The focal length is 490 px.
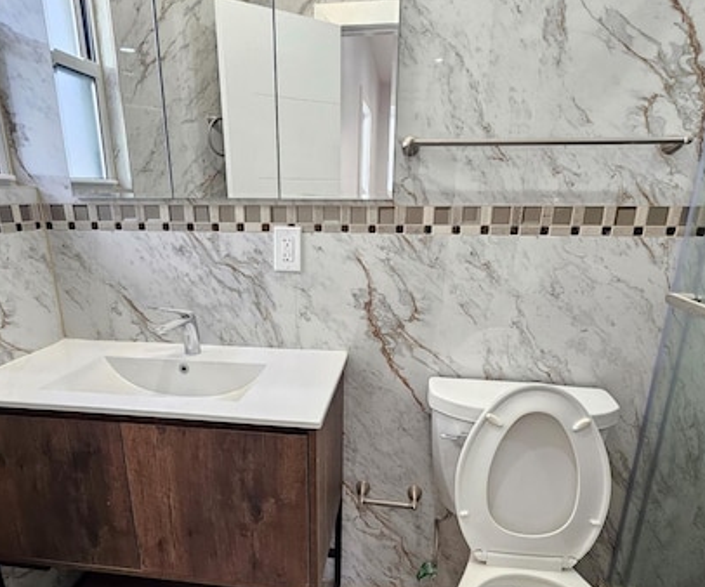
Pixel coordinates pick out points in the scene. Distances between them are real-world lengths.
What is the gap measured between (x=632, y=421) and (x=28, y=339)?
181 cm

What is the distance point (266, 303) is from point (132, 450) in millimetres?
570

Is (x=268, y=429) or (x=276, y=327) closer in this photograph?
(x=268, y=429)

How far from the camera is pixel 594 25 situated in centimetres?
127

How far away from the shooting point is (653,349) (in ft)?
4.53

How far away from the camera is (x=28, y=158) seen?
57.6 inches

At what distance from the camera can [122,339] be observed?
156 centimetres

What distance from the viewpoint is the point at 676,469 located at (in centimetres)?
136

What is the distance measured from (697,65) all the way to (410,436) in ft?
3.98

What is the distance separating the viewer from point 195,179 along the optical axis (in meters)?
1.44

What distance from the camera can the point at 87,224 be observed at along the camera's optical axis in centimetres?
150

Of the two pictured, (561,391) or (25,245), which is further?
(25,245)

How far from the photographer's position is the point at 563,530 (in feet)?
3.93

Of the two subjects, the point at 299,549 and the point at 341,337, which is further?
the point at 341,337

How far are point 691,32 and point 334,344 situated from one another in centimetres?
118

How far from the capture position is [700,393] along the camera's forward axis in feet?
4.34

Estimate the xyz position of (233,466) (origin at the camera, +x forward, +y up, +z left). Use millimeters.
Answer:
(1064, -400, 273)

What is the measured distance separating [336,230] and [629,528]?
4.22 ft

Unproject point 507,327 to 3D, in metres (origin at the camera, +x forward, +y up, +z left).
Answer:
(1.41, -0.11, -0.45)

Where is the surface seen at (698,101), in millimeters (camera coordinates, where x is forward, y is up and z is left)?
(1270, 458, -847)

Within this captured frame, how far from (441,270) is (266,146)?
1.97 ft
